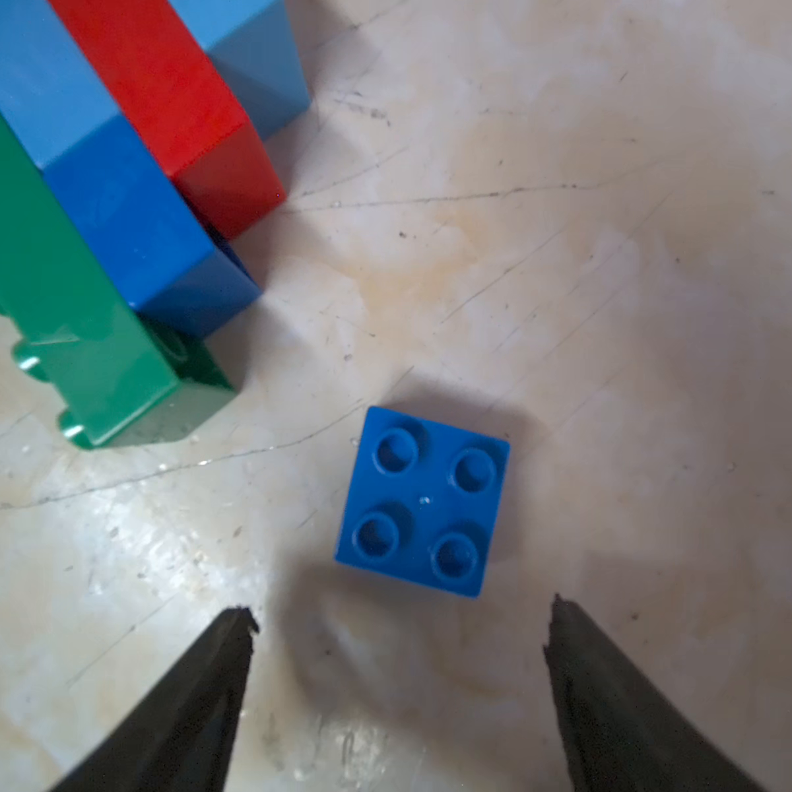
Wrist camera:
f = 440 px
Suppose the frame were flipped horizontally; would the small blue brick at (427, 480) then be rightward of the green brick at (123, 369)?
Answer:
no
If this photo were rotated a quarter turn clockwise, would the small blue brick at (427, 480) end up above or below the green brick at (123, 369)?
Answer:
below
